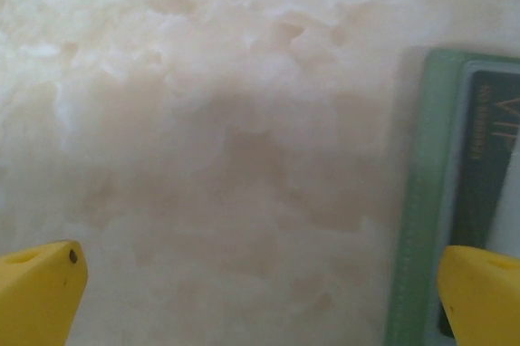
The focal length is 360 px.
Q: What is the current distance between the fingertips and the dark card at 491,147 in millimetres? A rough figure will do.
A: 82 millimeters.
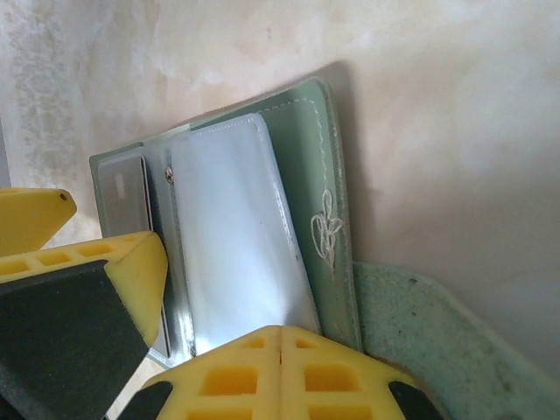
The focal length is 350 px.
Q: What is the current distance between the fingertips and the stamped flourish in millimetres? A rough figure will do.
A: 36 millimeters.
